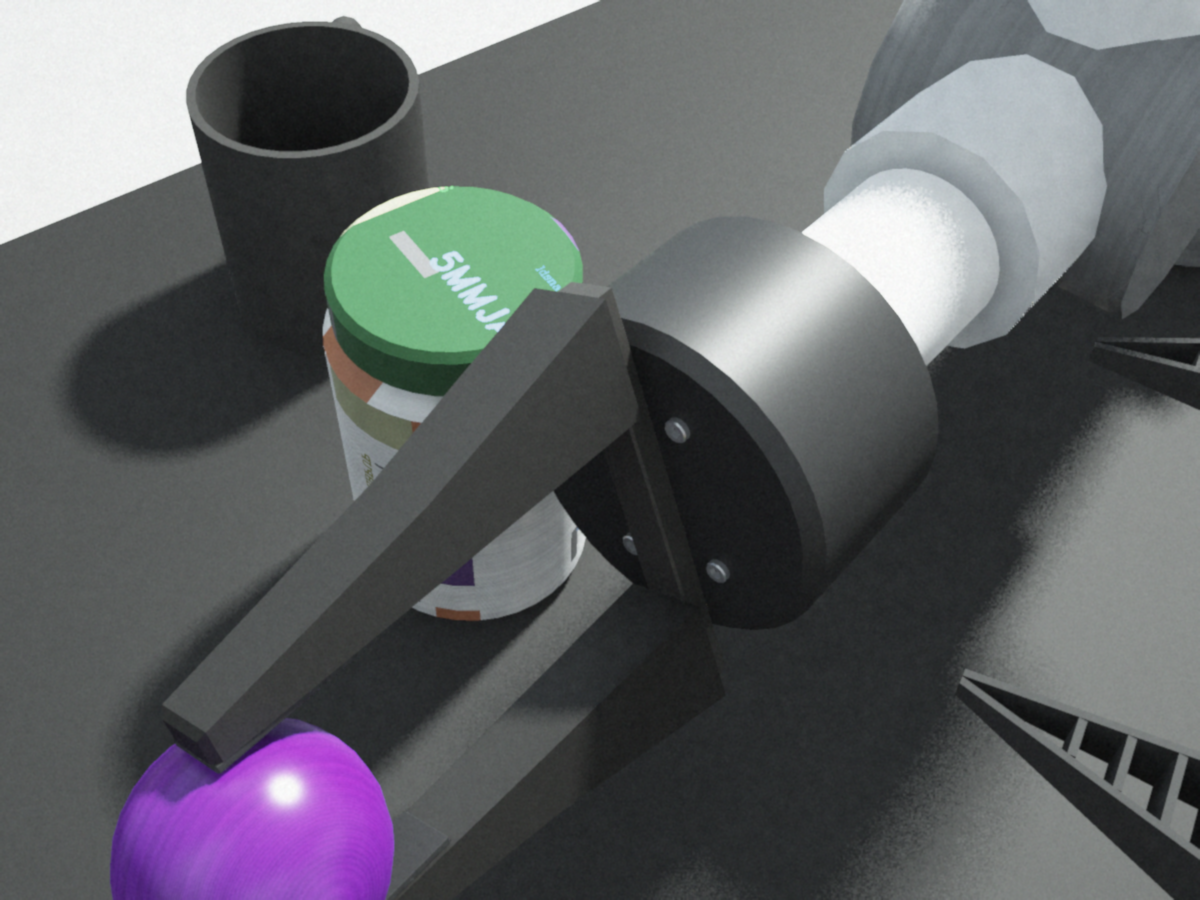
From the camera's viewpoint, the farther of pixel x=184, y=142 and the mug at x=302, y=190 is pixel x=184, y=142.
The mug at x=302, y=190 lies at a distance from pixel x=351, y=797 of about 241 mm.
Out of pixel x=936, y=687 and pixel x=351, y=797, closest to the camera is pixel x=351, y=797.
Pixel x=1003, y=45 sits 323 mm from the camera.
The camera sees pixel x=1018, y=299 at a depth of 306 mm.
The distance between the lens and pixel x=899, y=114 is 315 mm.
